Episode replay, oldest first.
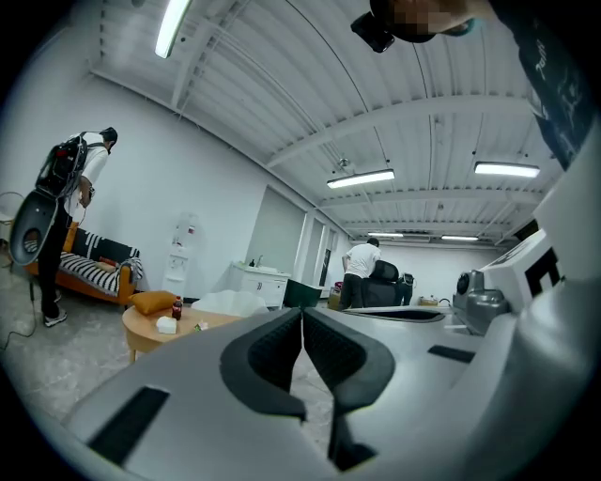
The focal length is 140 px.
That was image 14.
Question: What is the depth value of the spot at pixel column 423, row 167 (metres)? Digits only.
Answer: 1.70

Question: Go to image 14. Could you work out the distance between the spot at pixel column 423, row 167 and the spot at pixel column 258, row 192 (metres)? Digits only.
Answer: 2.94

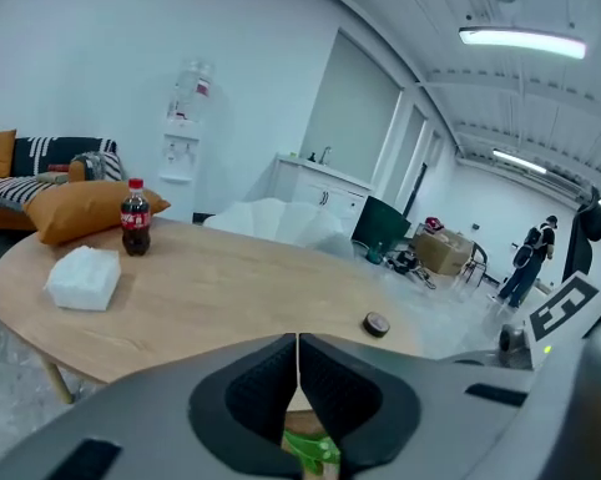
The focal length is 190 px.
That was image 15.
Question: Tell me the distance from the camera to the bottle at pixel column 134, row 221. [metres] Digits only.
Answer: 0.29

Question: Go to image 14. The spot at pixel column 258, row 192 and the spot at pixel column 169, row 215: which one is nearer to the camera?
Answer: spot at pixel column 169, row 215

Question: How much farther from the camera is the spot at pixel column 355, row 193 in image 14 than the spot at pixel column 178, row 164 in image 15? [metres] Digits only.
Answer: 2.03

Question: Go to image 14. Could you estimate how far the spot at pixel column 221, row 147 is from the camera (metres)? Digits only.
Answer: 1.96

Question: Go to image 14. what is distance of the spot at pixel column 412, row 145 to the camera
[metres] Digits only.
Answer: 1.44

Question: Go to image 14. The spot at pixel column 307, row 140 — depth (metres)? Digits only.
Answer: 1.82

